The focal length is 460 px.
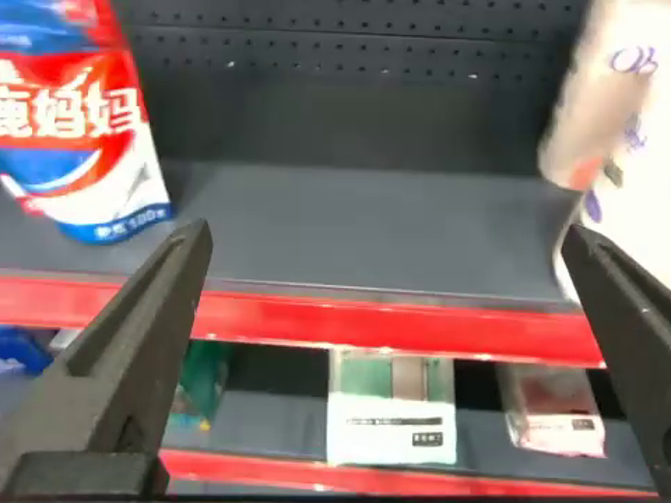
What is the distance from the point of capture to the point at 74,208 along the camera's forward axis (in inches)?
13.00

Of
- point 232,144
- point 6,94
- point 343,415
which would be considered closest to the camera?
point 6,94

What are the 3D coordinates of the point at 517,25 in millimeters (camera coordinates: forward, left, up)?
(435, -173, 214)

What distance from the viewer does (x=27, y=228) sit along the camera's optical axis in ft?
1.174

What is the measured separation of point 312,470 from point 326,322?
1.167 feet

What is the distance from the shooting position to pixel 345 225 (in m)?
0.358

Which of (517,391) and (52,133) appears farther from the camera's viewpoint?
(517,391)

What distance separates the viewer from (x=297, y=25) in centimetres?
46.0

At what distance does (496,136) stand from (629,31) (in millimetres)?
153

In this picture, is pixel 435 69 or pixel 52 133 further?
pixel 435 69

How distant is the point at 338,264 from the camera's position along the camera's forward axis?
0.329 metres

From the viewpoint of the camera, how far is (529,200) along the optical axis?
37.7 centimetres

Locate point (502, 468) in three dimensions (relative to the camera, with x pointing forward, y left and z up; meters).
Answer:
(0.592, -0.217, -0.284)

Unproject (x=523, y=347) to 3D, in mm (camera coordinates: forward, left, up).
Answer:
(316, -130, -66)

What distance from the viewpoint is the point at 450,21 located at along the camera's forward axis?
0.443 metres

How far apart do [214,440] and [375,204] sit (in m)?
0.418

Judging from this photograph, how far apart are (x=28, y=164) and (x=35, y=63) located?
6.8cm

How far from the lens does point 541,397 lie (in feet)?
2.060

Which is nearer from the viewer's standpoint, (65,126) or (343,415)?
(65,126)

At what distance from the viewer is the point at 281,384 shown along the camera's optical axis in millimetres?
670

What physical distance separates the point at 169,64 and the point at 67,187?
0.242 metres

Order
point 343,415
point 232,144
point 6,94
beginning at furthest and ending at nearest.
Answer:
point 343,415 > point 232,144 > point 6,94

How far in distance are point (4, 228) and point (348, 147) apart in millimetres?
279
